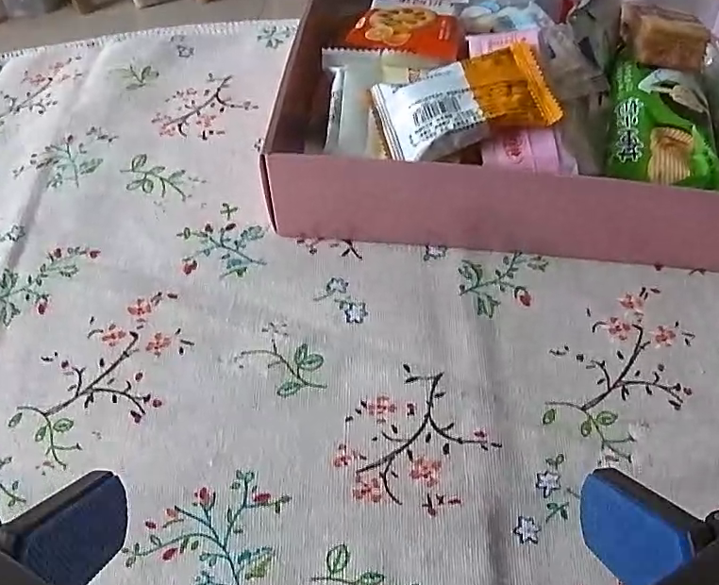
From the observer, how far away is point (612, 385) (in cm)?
24.9

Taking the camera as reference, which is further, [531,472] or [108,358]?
[108,358]

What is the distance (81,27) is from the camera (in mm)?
1063

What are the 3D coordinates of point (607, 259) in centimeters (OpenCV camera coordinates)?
(10.5, -1.5, 28.6)

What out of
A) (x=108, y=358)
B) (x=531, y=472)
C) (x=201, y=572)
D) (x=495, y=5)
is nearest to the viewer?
(x=201, y=572)

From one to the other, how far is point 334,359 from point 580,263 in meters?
0.112

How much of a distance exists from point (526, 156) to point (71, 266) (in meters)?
0.197

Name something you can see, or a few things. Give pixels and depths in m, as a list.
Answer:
- floral tablecloth (169, 331): 0.266 m

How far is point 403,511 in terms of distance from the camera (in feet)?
0.716

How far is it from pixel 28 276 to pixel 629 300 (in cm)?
25.7

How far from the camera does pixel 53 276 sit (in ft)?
0.934

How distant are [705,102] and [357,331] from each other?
0.201 m

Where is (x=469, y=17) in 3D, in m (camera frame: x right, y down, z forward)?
(0.061, -0.152, 0.365)

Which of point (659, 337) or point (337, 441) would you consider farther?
point (659, 337)

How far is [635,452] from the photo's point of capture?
231mm

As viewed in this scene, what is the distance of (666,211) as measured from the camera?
260mm

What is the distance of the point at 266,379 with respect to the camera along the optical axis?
9.92 inches

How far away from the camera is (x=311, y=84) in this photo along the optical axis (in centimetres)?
32.9
